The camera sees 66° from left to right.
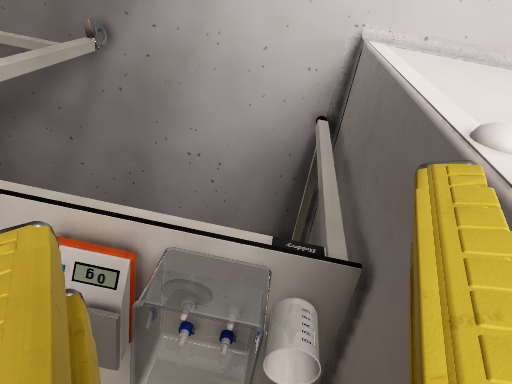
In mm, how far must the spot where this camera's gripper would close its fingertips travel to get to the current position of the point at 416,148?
543

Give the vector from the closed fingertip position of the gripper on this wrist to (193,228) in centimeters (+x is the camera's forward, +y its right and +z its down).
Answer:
(59.8, -11.1, 5.0)

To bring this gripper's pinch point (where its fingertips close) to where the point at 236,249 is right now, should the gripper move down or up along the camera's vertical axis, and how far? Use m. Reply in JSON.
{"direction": "down", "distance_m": 0.085}

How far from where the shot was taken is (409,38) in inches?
53.15

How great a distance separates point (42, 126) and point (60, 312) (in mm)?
1806

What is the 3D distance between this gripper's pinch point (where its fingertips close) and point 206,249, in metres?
0.59

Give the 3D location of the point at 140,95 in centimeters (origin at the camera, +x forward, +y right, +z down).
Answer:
(155.6, -45.2, -37.8)

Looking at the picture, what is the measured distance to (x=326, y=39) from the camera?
1.38m

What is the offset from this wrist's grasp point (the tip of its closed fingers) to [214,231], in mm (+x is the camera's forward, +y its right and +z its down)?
(600, -72, 56)

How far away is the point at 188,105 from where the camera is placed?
1.55m

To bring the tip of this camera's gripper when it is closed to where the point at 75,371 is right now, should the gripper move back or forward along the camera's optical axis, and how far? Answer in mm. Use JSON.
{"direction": "back", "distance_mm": 31}

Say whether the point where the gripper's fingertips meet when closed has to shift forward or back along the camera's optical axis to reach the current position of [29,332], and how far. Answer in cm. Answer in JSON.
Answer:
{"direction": "back", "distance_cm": 5.8}

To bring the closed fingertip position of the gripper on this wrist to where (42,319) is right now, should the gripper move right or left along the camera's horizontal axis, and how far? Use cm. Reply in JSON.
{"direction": "left", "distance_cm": 4.3}

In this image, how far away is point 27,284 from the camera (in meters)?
0.10

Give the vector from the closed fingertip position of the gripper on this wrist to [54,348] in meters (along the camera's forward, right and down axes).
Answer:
(-0.061, -0.038, 0.015)

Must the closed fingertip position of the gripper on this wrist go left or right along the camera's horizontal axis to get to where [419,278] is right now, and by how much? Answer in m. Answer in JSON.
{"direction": "right", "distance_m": 0.041}

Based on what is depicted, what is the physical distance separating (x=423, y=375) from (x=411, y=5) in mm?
1477

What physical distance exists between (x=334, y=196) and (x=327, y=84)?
25.67 inches

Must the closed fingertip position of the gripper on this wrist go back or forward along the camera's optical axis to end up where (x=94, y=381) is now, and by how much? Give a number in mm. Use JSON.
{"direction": "back", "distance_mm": 31}

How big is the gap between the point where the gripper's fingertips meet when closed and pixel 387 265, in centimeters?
54.9
